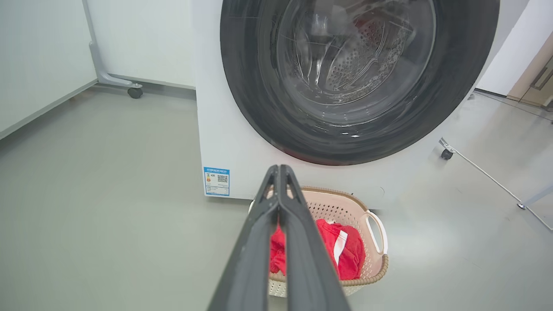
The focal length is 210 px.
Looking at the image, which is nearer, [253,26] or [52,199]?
[253,26]

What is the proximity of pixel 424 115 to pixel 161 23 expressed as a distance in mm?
1152

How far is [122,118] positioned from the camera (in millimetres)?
931

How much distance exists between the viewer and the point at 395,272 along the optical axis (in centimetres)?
57.1

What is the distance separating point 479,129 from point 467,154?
59.9 cm

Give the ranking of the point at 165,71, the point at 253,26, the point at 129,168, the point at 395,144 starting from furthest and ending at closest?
the point at 165,71 > the point at 129,168 > the point at 395,144 > the point at 253,26

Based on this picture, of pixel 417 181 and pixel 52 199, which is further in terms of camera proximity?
pixel 417 181

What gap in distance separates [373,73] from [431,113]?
15.2cm

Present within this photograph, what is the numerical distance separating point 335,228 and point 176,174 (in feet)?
1.813

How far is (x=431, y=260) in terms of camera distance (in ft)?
2.039

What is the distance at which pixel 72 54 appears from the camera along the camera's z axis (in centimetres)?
87.4

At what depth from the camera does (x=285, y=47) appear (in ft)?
1.309

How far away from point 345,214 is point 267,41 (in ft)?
1.517

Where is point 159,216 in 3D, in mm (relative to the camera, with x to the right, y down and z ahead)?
(-340, 150, 594)

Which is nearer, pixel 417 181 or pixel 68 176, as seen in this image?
pixel 68 176

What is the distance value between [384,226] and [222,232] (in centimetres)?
51.9

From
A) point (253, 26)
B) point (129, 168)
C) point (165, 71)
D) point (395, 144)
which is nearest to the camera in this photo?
point (253, 26)

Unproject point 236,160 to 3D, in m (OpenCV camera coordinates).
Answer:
(-0.109, -0.008, 0.565)

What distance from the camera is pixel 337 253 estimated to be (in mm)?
505

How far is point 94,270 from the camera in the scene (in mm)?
449

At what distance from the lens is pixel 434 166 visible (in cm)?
103.6

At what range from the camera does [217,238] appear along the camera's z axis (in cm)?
57.2

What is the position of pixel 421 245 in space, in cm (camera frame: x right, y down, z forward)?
(46.2, 26.1, 65.8)
